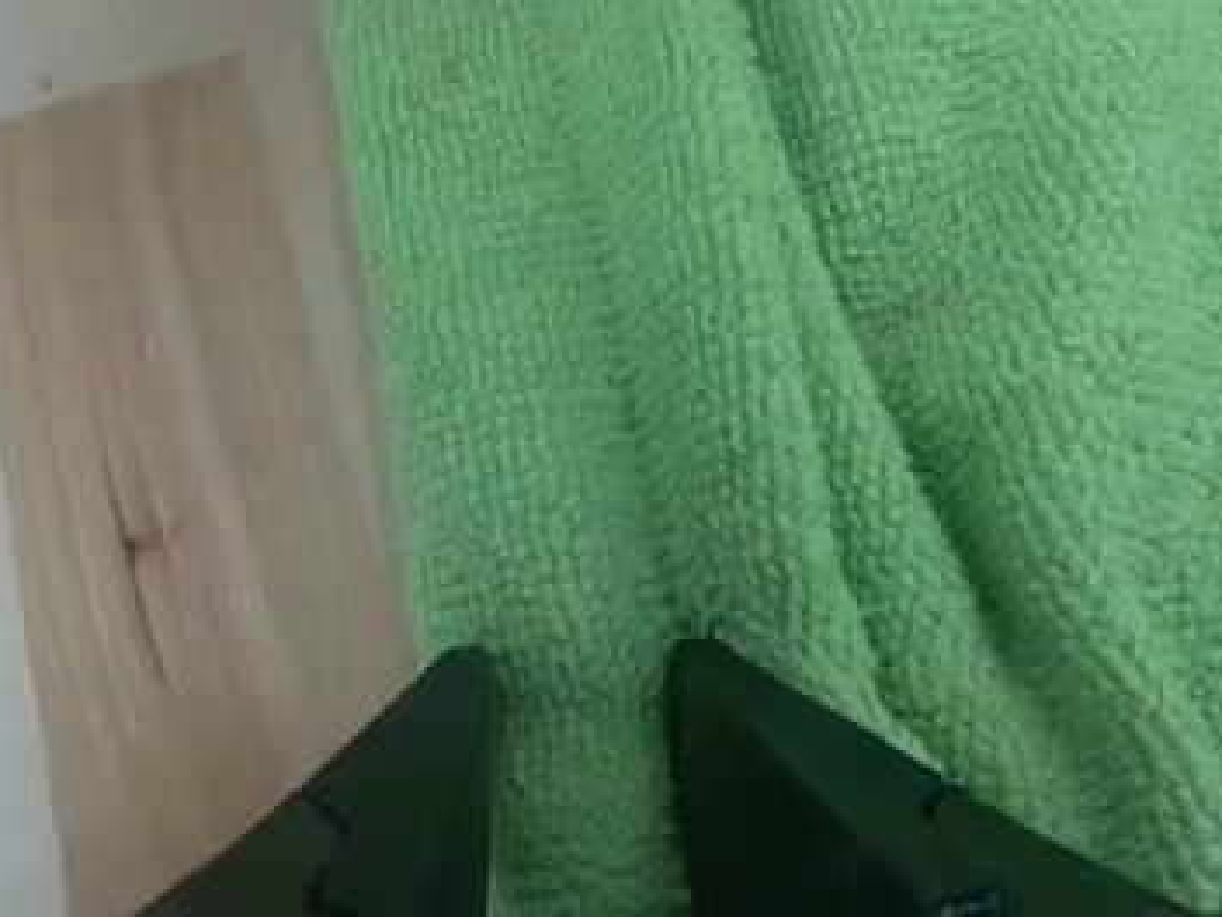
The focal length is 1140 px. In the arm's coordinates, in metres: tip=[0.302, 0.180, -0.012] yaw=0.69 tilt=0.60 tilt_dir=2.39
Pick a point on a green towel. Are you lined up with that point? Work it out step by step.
Green towel: pixel (966, 206)
Going straight down, the gripper lands at: (576, 685)
Offset right in the picture: about 0.041 m
Offset up in the picture: about 0.049 m
Picture right, in the arm's axes = (cos(yaw), sin(yaw)) = (cos(0.69), sin(0.69)) = (0.771, 0.637)
Picture up, in the arm's axes = (-sin(yaw), cos(yaw)) = (-0.637, 0.771)
Move = offset right * picture right + offset up * picture up = 0.041 * (0.771, 0.637) + 0.049 * (-0.637, 0.771) = (0.000, 0.064) m
Goal = tip + move = (0.302, 0.180) + (0.000, 0.064) = (0.302, 0.244) m
Distance to move = sqrt(0.000^2 + 0.064^2) = 0.064 m
Lined up (within 0.02 m)? 0.064 >= 0.02, so no
